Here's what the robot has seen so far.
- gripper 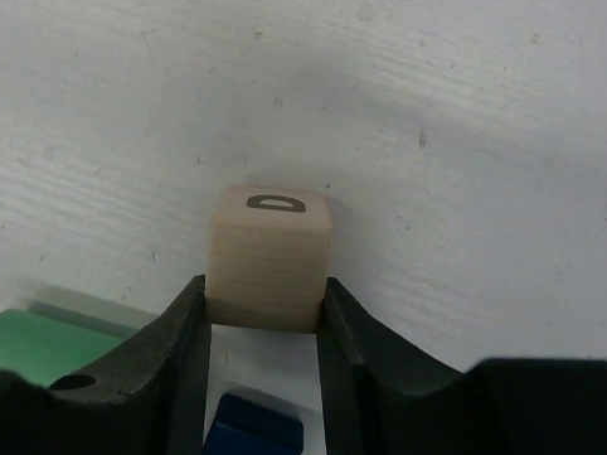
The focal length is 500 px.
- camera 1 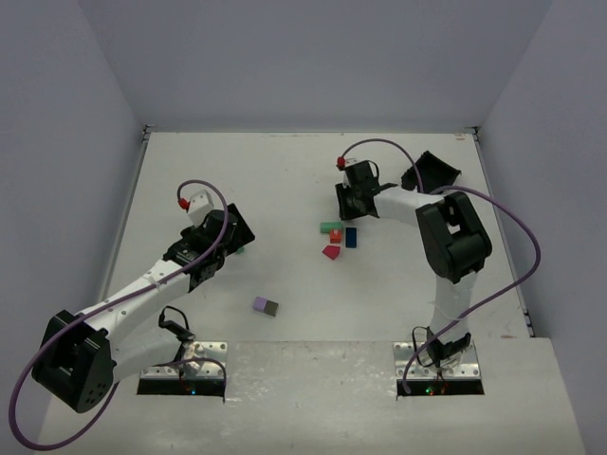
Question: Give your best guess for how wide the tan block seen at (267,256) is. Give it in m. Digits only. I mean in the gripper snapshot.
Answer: 0.030

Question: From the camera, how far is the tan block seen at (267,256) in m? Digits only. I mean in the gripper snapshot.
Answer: 0.124

